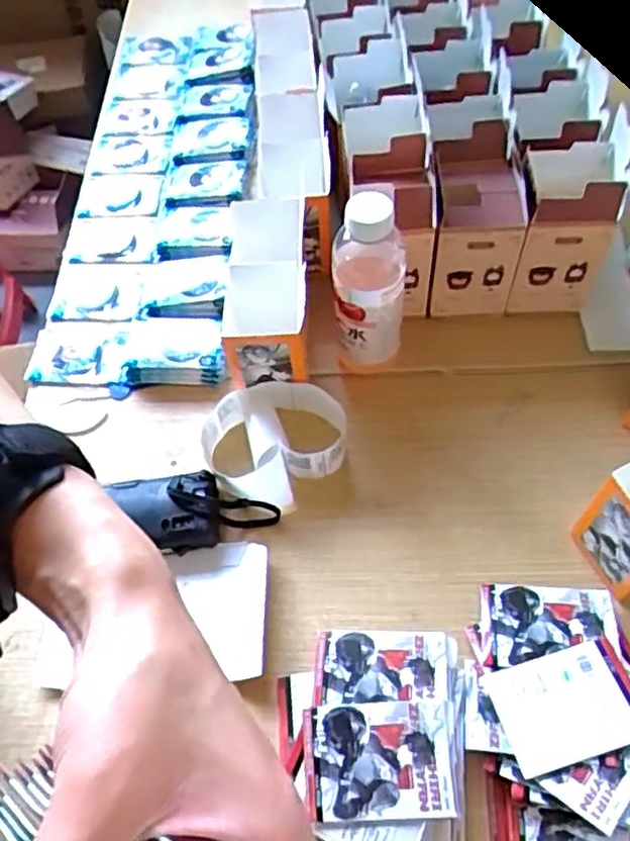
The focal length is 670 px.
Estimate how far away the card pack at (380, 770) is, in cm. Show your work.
Endpoints: (304, 760), (454, 761)
Actual span ≈ 10.8 cm
Span in pixels = sqrt((454 - 304)^2 + (761 - 760)^2) = 150 px
Depth = focal length * actual span / span in pixels = 670 * 10.8 / 150 = 48.2 cm
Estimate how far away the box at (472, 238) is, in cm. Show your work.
Endpoints: (484, 162), (472, 315)
Actual span ≈ 16.0 cm
Span in pixels = sqrt((484 - 472)^2 + (315 - 162)^2) = 153 px
Depth = focal length * actual span / span in pixels = 670 * 16.0 / 153 = 70.1 cm
